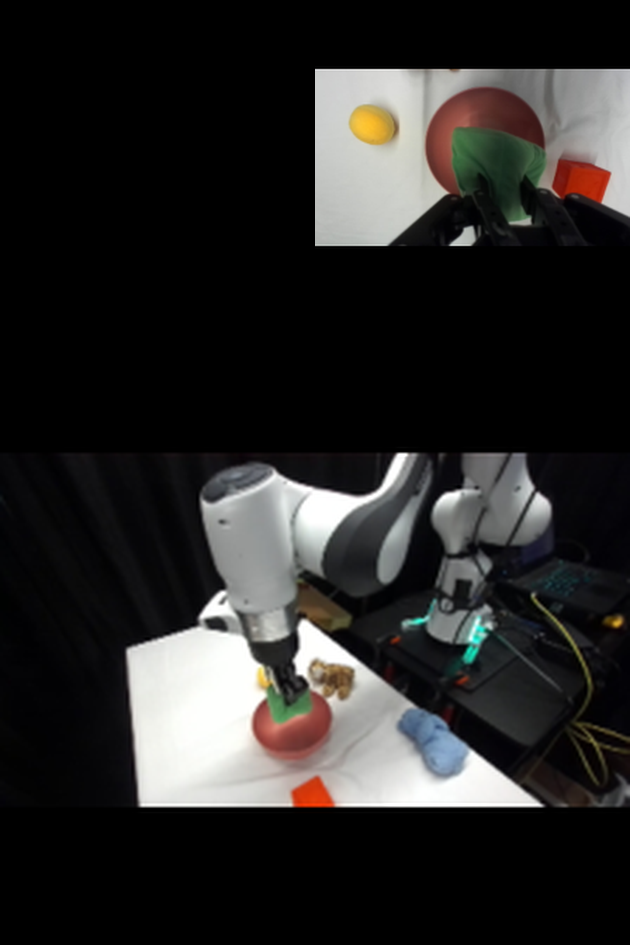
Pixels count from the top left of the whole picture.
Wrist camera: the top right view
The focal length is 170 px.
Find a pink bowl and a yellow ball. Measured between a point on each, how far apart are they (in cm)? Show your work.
Pink bowl: pixel (470, 116), depth ≈ 29.3 cm
Yellow ball: pixel (373, 124), depth ≈ 26.9 cm
Offset across the image ≈ 15.4 cm
Depth offset = 29.3 - 26.9 = 2.4 cm
Distance = √(offset across the image² + depth offset²) = √(15.4² + 2.4²) = 15.6 cm
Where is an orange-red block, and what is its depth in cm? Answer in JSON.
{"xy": [581, 179], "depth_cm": 25.2}
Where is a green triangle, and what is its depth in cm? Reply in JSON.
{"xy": [500, 168], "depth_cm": 14.6}
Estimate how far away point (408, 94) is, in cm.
30.6
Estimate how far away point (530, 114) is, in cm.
23.8
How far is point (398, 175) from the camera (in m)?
0.343
